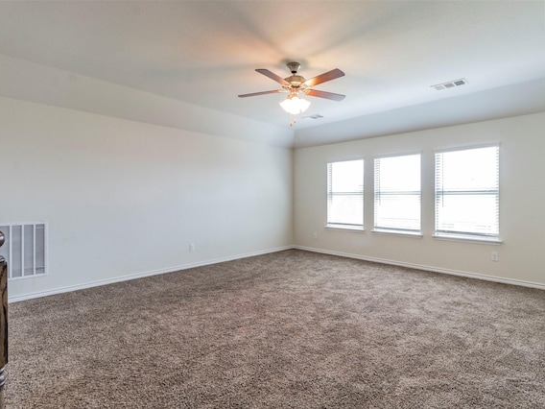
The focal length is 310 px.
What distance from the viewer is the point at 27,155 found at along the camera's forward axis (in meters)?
3.97

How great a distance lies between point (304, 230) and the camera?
23.7 ft

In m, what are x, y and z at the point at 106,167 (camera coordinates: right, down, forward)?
(-2.45, -0.54, 4.61)

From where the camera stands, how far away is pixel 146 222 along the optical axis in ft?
16.5

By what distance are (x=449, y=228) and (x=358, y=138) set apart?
2.39m

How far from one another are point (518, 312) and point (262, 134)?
503 centimetres

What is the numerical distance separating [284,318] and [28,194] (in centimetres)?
355

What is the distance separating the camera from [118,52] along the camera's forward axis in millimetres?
3181

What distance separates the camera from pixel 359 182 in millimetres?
6173

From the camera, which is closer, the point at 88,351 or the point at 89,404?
the point at 89,404

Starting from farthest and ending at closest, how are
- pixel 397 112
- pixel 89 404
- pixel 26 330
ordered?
pixel 397 112, pixel 26 330, pixel 89 404

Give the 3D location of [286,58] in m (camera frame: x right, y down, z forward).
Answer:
(0.15, -1.54, 3.22)

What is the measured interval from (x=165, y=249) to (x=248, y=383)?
3571 millimetres

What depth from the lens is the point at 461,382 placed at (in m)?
2.07

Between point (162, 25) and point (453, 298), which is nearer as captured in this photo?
point (162, 25)

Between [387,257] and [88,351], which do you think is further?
[387,257]

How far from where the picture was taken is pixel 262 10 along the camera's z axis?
2.41 metres

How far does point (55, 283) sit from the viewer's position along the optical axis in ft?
13.7

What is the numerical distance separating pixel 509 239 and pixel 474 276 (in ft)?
2.47

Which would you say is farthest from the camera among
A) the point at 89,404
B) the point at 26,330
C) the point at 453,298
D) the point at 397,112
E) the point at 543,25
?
the point at 397,112

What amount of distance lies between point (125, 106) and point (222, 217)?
2.56m

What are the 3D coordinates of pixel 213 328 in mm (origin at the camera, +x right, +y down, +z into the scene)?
(-569, 1206, 2991)

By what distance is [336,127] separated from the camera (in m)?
6.03
